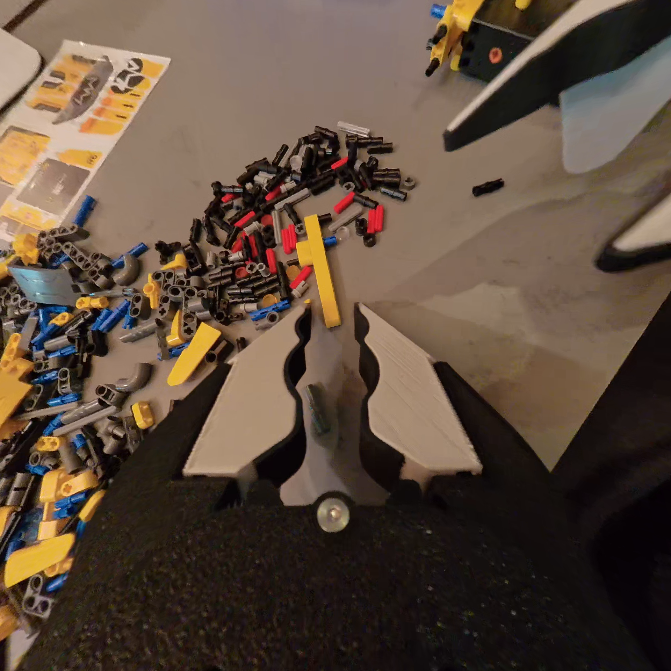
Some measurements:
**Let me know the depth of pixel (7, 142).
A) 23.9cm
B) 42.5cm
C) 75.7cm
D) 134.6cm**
A

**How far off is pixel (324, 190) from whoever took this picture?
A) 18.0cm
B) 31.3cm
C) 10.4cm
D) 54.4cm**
A

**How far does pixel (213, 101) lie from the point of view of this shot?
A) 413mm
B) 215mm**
B

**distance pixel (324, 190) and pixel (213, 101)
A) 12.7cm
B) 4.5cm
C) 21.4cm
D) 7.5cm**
A

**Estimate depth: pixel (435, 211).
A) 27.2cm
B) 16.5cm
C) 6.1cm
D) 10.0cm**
B

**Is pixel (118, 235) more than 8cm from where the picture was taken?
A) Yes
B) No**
A

